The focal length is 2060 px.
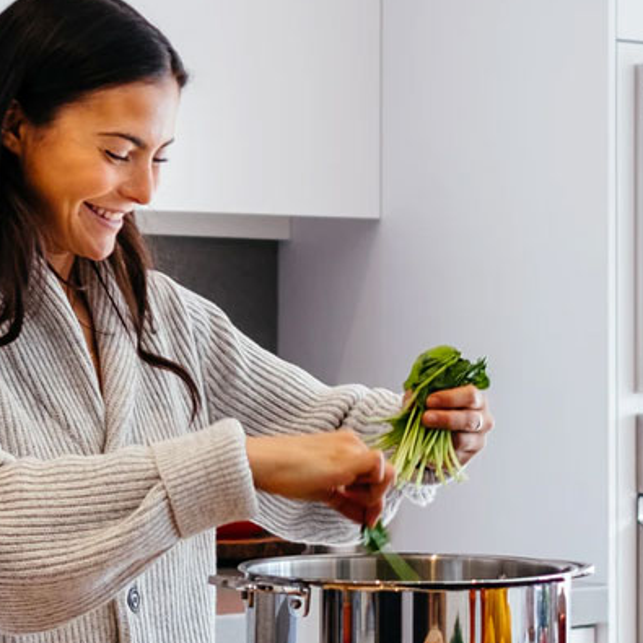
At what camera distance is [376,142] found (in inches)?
132

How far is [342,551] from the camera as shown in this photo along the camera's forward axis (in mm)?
2336

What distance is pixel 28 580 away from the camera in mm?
1535

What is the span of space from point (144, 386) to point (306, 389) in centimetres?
24

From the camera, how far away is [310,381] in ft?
7.20

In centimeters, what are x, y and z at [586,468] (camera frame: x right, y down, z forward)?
(39, 21, 299)

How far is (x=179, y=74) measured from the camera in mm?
1953

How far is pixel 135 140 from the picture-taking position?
1889 millimetres

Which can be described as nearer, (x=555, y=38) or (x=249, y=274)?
(x=555, y=38)

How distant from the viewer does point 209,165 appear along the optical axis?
125 inches

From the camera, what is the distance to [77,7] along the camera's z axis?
189 centimetres

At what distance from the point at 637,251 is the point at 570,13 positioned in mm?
362

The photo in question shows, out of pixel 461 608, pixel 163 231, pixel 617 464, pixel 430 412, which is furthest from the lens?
pixel 163 231

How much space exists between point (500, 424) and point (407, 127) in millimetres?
516

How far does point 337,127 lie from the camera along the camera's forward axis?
3.31 metres

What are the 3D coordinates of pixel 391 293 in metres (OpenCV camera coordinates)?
(0.11, -0.04, 3.36)

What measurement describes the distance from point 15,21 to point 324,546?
77cm

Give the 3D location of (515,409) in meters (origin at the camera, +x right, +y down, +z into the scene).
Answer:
(0.29, 0.13, 3.11)

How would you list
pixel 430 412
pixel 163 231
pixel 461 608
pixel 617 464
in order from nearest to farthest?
pixel 461 608
pixel 430 412
pixel 617 464
pixel 163 231

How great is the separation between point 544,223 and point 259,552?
0.66 m

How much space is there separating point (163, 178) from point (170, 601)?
1261 mm

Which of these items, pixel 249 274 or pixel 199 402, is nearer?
pixel 199 402
